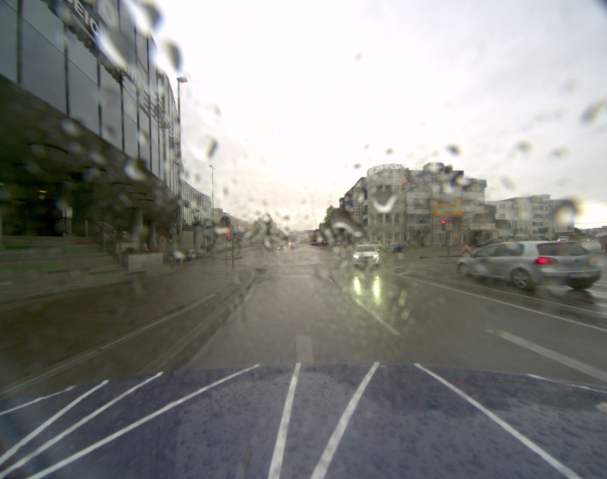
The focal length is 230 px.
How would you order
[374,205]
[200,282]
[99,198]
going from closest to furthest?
[200,282], [99,198], [374,205]

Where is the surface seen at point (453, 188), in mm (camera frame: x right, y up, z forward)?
(11817, 4016, 18556)

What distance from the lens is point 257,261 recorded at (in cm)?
2424

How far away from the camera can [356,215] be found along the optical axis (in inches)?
2454

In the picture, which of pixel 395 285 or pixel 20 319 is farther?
pixel 395 285

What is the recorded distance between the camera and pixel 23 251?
7955mm

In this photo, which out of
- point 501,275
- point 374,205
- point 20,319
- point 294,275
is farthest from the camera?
point 374,205

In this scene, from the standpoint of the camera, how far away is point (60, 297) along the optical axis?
7.01 meters

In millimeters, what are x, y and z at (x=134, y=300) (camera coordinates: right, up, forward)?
(-5146, -1861, 6860)

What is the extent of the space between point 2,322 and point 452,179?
63.3 meters

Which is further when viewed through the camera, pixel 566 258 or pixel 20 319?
pixel 566 258

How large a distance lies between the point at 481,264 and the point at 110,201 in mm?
23112

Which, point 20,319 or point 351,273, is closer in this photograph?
point 20,319

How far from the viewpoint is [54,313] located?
5.56 metres

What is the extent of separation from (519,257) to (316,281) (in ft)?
22.2

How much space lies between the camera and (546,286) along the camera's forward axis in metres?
7.26

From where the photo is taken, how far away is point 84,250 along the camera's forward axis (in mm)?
9748

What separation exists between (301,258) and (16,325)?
20568 millimetres

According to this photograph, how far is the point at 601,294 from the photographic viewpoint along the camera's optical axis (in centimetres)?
608

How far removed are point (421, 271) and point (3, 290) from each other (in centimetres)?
1533

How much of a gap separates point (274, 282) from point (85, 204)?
32.2ft

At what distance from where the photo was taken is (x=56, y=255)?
8.63m

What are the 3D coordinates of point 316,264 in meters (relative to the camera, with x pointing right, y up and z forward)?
(1.00, -1.92, 17.74)
